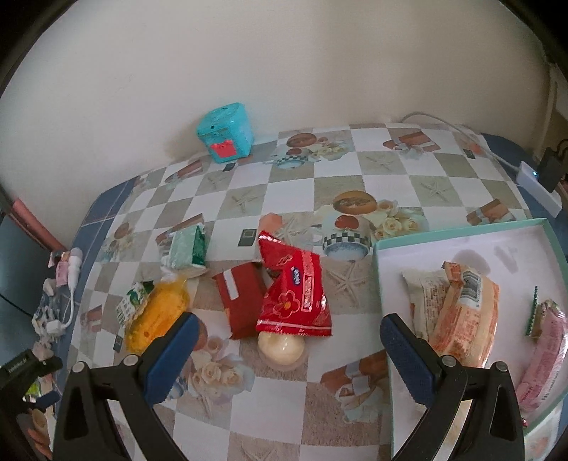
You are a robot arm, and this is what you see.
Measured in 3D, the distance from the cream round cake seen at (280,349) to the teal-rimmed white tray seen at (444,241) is 7.4 in.
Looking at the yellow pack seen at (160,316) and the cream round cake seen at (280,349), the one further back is the yellow pack.
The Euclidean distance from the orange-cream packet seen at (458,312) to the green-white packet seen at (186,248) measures 10.6 in.
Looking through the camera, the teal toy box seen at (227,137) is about 12.5 in away.
